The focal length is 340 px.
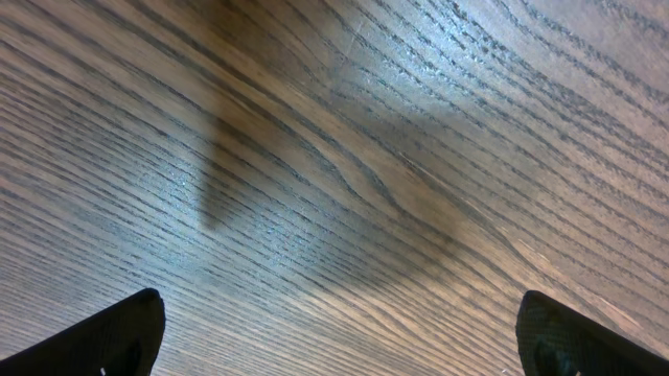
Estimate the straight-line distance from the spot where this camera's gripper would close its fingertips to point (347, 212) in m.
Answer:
0.032

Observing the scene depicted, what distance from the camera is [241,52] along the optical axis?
87mm

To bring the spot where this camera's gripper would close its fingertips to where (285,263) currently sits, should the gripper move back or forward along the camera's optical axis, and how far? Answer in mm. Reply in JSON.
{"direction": "forward", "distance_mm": 27}

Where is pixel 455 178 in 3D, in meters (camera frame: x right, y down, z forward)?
(0.038, -0.003, 0.108)

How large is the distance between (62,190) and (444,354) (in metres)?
0.160

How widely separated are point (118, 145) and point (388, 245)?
9.1 cm

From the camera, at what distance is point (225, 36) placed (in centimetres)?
8.5

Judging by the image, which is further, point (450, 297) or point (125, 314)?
point (450, 297)

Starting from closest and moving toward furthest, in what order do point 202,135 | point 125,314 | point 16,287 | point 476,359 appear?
1. point 125,314
2. point 202,135
3. point 16,287
4. point 476,359

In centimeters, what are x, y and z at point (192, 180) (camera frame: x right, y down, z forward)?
(-4.4, -0.3, 10.5)

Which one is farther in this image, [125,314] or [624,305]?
[624,305]

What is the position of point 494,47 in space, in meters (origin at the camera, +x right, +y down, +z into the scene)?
(0.042, -0.038, 0.089)

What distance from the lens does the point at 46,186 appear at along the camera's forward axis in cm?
10.4

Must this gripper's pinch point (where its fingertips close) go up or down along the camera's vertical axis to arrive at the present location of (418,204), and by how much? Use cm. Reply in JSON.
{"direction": "up", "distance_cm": 2.9}

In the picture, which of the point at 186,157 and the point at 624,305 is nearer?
the point at 186,157

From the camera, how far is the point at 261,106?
0.094 metres

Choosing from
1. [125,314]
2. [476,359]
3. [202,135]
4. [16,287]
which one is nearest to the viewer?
[125,314]

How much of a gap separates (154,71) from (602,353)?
11.9cm

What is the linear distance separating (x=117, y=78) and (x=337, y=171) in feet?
0.213

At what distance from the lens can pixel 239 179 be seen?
105mm

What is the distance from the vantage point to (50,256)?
4.59 inches

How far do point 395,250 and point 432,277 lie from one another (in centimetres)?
2.0

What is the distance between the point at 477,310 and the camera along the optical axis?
0.454ft

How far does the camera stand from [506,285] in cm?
13.2

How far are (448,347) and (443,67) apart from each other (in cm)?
12.0

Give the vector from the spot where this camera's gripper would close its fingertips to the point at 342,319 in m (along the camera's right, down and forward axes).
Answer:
(0.003, 0.019, 0.042)

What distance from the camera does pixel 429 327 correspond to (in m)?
0.142
